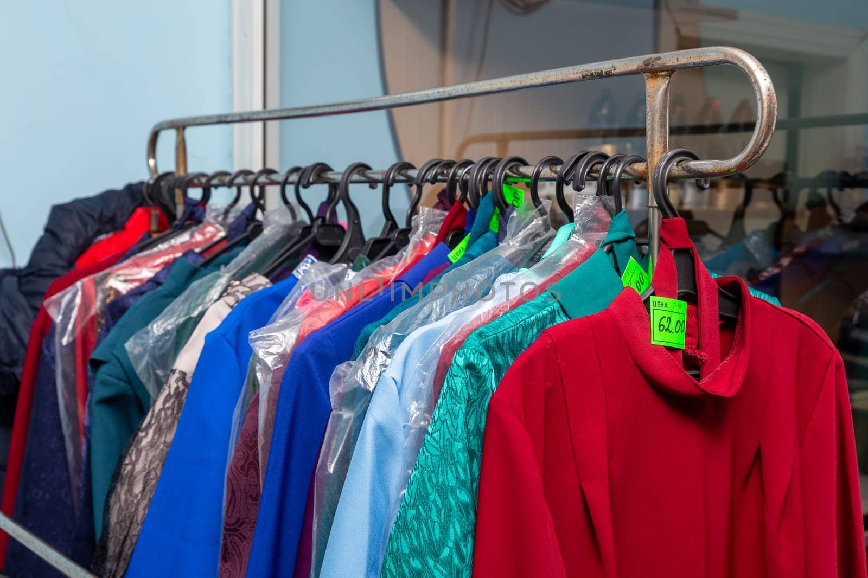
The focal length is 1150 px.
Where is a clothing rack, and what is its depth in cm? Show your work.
Pixel: (534, 81)
Edges: (152, 128), (777, 107)
Span in the image = sqrt((777 - 152)^2 + (128 - 107)^2) = 625 px
Physical span ≈ 105.0 cm
Distance = focal length * physical span / span in the image = 1150 * 105.0 / 625 = 193.2 cm
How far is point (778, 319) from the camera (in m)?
1.92
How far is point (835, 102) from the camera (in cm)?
270.8
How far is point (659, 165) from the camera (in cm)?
188.1
